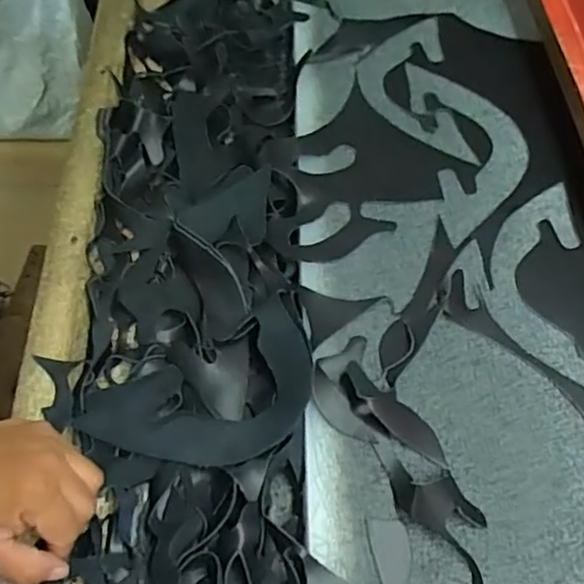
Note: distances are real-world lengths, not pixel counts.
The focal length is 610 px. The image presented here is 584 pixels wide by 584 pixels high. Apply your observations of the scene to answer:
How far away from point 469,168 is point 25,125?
1424mm

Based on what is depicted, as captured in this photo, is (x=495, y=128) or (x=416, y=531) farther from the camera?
(x=495, y=128)

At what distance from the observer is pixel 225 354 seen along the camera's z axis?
21.16 inches

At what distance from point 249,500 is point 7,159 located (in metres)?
1.559

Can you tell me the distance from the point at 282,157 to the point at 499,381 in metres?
0.308

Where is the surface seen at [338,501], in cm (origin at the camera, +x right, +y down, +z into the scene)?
(3.5, 16.1, 46.2)

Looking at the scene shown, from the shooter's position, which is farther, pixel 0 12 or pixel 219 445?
pixel 0 12

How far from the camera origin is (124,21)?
0.704 meters

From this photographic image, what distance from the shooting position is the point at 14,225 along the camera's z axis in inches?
67.23

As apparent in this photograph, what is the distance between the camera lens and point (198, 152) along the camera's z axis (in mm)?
643

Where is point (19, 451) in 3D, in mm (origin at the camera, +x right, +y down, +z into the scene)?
(-182, 107, 403)

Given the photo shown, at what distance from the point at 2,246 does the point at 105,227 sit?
1.202 m

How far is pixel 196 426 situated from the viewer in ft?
1.631

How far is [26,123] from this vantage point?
5.528 ft

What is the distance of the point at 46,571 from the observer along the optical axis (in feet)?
1.280

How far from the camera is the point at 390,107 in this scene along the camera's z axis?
0.698 meters

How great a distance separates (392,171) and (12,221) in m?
1.397

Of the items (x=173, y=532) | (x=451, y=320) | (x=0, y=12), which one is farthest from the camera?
(x=0, y=12)

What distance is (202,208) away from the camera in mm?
596

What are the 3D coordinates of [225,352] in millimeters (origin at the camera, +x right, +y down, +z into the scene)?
(-59, 54, 537)

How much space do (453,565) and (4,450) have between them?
1.077 feet

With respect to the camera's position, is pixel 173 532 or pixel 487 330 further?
pixel 487 330

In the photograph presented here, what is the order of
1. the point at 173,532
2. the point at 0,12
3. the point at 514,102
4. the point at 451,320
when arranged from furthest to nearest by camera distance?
1. the point at 0,12
2. the point at 514,102
3. the point at 451,320
4. the point at 173,532
